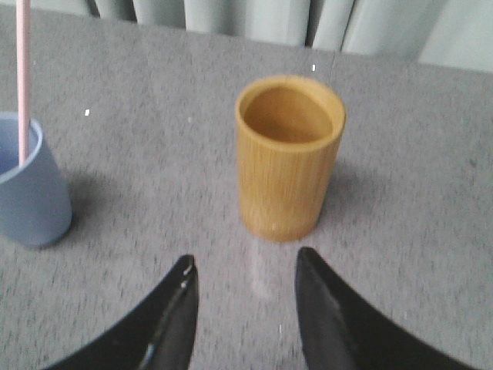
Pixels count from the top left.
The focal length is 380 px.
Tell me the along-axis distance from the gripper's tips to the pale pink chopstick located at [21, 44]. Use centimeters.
The pale pink chopstick located at [21, 44]: 16.3 cm.
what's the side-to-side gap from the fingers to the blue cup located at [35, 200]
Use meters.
0.161 m left.
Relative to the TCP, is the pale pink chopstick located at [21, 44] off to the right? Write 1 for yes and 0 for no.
0
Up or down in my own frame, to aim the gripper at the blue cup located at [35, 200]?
Move down.
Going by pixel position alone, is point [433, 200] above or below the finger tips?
Point [433, 200] appears above the finger tips in the photo.
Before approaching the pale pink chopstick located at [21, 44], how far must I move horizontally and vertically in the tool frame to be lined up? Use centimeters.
Go 14.9 cm left and 6.4 cm up.
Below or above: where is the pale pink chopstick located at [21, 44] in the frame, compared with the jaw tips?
The pale pink chopstick located at [21, 44] appears above the jaw tips in the frame.
